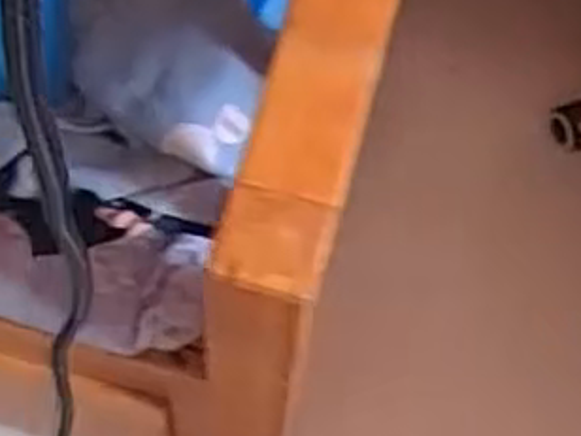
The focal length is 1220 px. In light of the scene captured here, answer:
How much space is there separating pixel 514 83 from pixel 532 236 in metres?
0.207

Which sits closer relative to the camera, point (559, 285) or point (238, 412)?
point (238, 412)

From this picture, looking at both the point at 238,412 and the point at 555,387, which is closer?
the point at 238,412

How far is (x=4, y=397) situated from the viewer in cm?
130.4

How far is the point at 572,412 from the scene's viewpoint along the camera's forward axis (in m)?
1.666

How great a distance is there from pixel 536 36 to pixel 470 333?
40.7cm

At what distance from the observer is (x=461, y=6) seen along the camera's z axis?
172.7 centimetres

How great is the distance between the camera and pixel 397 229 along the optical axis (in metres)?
1.720

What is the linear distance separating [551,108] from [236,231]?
0.949 meters

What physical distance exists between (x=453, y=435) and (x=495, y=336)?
0.148m

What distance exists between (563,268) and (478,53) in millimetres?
313

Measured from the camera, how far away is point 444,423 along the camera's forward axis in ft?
5.620

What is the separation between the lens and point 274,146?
88.6 centimetres

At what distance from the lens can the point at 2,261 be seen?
106.0cm

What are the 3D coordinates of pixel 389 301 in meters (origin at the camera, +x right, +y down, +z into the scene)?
(0.136, 0.116, 1.727)

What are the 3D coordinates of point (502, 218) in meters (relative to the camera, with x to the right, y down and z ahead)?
(0.282, 0.000, 1.679)

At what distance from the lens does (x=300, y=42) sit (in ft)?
2.910

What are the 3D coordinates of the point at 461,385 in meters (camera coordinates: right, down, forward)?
(0.232, 0.230, 1.704)

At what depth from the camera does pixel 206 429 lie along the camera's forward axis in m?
1.302

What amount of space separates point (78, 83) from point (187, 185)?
137 mm
